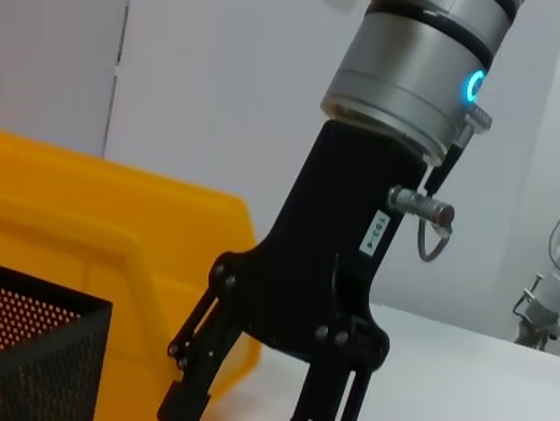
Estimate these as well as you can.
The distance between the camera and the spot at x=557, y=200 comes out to 2470mm.
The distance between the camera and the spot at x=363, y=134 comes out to 362mm.
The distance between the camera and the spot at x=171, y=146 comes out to 880mm.
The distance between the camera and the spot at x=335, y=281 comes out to 355mm.
